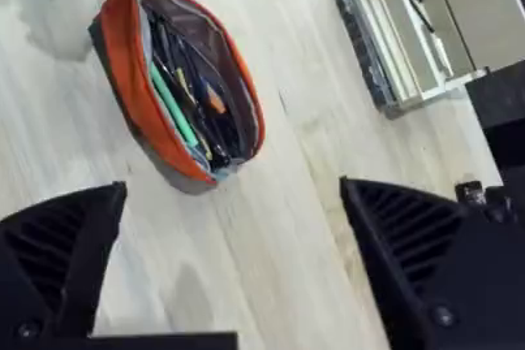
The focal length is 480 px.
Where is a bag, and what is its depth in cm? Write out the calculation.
Pixel: (176, 69)
Opposite edges: (121, 104), (233, 44)
Span in the image = √((233 − 121)² + (104 − 44)²) = 127 px
Actual span ≈ 13.6 cm
Depth = focal length × actual span / span in the image = 480 × 13.6 / 127 = 51.4 cm
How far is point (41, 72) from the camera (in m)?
0.503
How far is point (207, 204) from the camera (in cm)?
54.0
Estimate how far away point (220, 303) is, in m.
0.523
